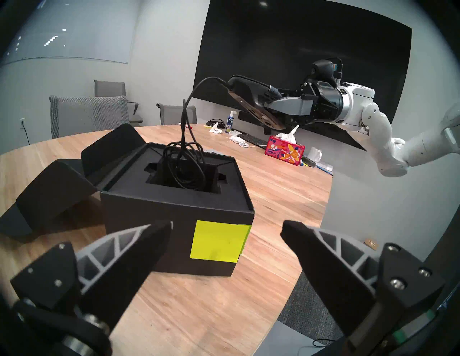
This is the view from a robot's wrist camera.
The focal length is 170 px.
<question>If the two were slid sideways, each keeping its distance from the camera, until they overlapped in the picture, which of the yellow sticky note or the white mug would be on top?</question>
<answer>the yellow sticky note</answer>
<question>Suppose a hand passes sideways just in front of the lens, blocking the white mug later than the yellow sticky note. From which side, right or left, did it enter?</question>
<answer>left</answer>
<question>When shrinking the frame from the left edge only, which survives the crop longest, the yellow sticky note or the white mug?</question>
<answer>the white mug</answer>
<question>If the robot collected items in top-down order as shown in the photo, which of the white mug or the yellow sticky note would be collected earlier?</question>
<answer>the white mug</answer>
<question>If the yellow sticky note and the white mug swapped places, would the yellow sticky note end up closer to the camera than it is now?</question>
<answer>no</answer>
